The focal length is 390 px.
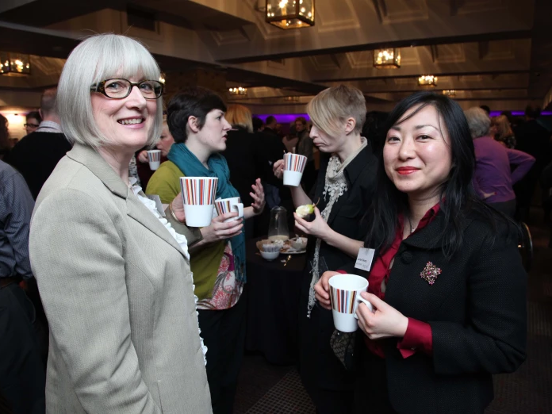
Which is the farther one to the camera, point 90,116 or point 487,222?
point 487,222

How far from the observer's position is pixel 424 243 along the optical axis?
113 centimetres

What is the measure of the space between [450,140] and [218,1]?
20.5 ft

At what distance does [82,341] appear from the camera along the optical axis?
0.78 m

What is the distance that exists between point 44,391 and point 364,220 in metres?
1.83

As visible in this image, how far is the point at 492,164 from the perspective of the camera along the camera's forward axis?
3.76 metres

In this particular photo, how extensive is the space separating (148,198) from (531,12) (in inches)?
256

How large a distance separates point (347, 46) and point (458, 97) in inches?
466

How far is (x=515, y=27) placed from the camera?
5801 millimetres

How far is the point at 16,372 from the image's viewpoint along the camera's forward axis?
71.9 inches

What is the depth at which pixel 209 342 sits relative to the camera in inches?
73.5

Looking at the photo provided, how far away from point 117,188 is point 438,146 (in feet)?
2.85

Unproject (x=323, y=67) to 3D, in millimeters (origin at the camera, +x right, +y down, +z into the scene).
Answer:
(1472, -4291, 11889)

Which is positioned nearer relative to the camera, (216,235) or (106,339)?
(106,339)

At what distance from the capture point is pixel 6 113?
15176 millimetres

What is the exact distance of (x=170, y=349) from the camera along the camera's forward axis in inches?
37.8

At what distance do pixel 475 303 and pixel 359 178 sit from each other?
2.81 feet

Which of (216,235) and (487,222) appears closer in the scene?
(487,222)

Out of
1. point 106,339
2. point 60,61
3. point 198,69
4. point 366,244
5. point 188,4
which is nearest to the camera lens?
point 106,339

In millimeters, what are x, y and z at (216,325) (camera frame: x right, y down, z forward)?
(-286, 575, 1880)

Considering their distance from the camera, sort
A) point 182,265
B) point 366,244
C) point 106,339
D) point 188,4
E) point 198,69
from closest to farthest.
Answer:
point 106,339, point 182,265, point 366,244, point 188,4, point 198,69

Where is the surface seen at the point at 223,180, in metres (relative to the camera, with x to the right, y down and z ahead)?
(-0.28, -0.14, 2.04)

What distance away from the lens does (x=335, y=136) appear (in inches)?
72.9
